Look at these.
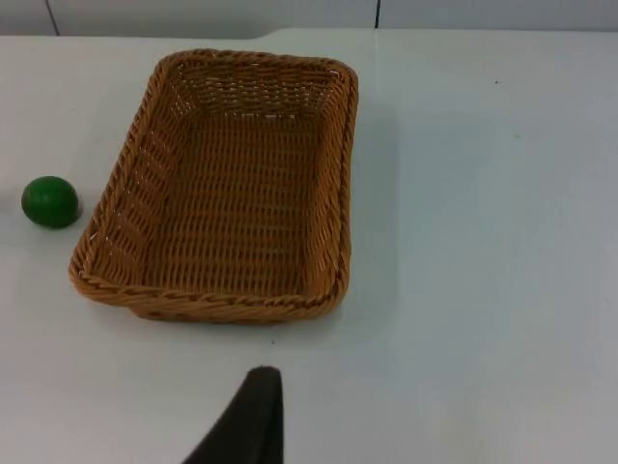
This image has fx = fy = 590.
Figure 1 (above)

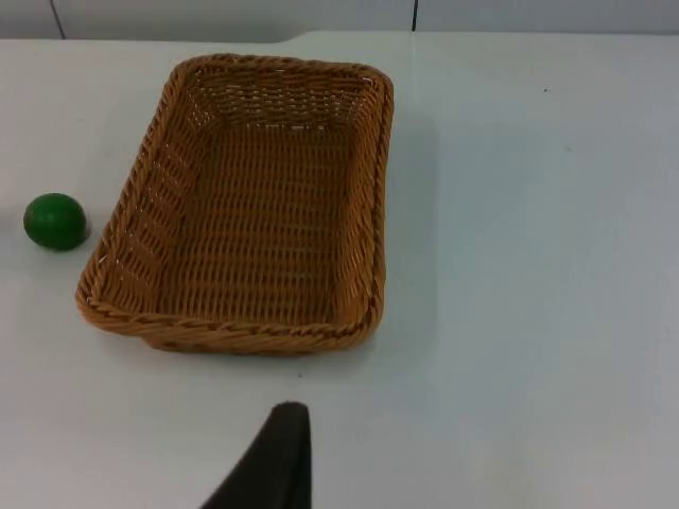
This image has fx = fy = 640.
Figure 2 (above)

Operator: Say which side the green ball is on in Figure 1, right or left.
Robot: Left
